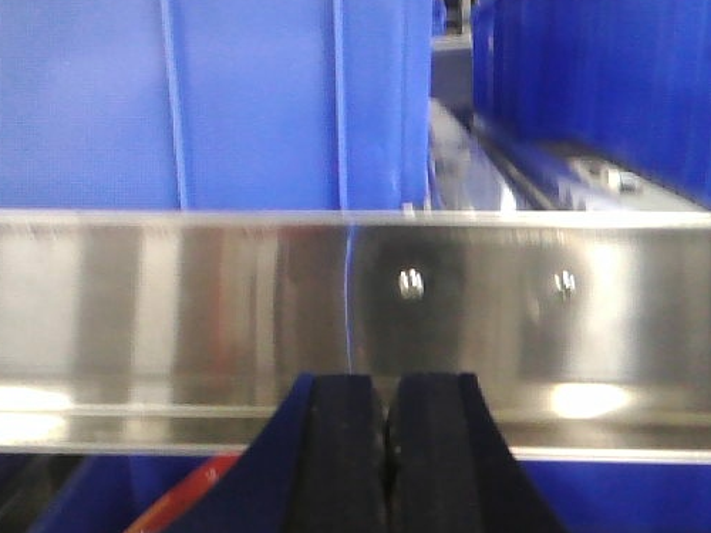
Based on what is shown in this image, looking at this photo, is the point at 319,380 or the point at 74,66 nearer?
the point at 319,380

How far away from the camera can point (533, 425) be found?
271mm

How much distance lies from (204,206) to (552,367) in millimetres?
148

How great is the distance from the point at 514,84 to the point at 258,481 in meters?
0.766

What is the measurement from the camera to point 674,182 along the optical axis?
41.7cm

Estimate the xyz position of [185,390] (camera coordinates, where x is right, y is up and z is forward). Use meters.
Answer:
(-0.067, -0.048, 0.284)

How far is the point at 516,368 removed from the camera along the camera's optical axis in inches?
10.64

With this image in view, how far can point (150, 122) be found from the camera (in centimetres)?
27.1

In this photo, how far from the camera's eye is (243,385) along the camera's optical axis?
282 millimetres

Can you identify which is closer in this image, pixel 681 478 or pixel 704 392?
pixel 704 392

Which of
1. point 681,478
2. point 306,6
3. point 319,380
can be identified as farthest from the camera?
point 681,478

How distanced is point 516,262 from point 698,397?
8.7 centimetres

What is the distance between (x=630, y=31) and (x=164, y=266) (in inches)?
15.03

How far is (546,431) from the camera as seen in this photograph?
27.0 centimetres

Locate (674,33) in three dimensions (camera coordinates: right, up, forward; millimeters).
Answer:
(190, 139, 410)

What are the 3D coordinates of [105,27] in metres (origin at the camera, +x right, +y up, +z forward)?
(-0.094, 0.090, 0.263)

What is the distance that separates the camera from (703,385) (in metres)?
0.269

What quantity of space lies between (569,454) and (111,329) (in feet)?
0.598

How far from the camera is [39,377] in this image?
28.8cm

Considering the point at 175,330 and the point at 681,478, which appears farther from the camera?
the point at 681,478

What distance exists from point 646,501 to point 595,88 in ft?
1.767

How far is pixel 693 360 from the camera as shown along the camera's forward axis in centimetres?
26.7

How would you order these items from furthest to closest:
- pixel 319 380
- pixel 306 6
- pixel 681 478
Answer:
pixel 681 478 > pixel 306 6 > pixel 319 380
